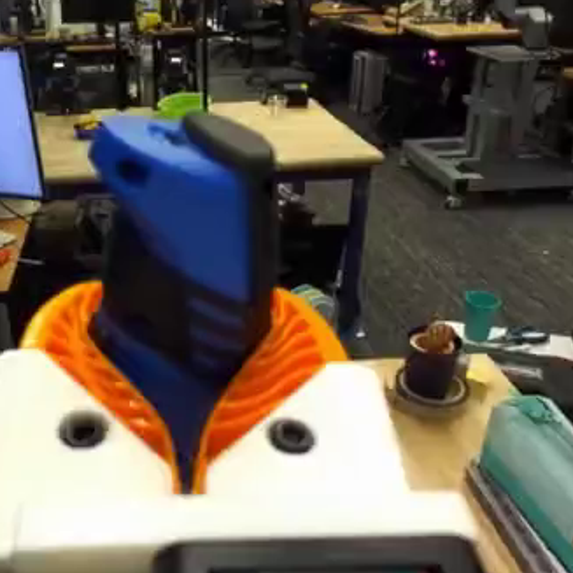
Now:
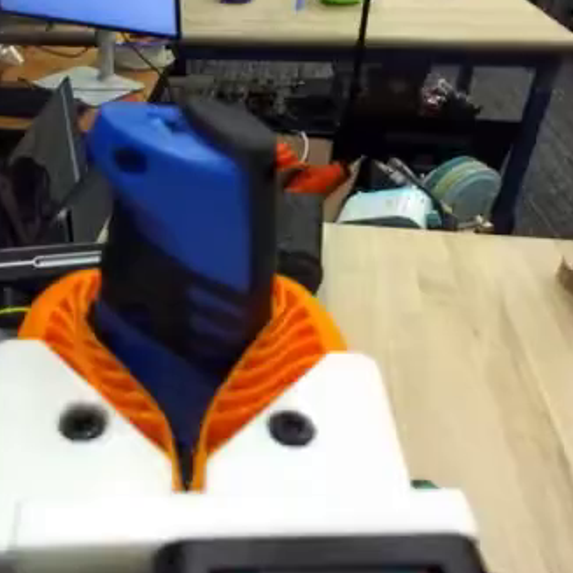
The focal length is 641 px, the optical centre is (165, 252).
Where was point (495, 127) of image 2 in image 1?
[329, 231]
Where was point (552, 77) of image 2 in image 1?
[367, 183]
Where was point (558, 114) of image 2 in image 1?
[379, 202]
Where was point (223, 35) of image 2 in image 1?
[82, 173]
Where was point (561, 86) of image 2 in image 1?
[379, 175]
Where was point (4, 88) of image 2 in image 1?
out of view
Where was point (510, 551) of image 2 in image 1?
out of view
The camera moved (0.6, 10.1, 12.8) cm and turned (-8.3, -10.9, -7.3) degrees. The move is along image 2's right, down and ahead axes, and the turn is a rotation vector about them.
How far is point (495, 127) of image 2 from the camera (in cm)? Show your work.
In image 1: (329, 231)
Lens distortion: small
Corrected for the turn = (329, 231) rotated by (8.3, 10.9, 7.3) degrees = (478, 163)
Parallax in y = 163 - 127 = 36 px
Pixels from centre = 163 - 252 = -89 px
Depth = (focal length * move down - pixels from centre * move ahead) / parallax = (641 * 10.1 - (-89) * 12.8) / 36 = (6474.1 - (-1139.2)) / 36 = 7613.3 / 36 = 211.5 cm
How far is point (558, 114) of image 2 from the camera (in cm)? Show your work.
In image 1: (379, 202)
Lens distortion: small
Corrected for the turn = (379, 202) rotated by (8.3, 10.9, 7.3) degrees = (543, 137)
Parallax in y = 137 - 114 = 23 px
Pixels from centre = 137 - 252 = -115 px
Depth = (focal length * move down - pixels from centre * move ahead) / parallax = (641 * 10.1 - (-115) * 12.8) / 23 = (6474.1 - (-1472)) / 23 = 7946.1 / 23 = 345.5 cm
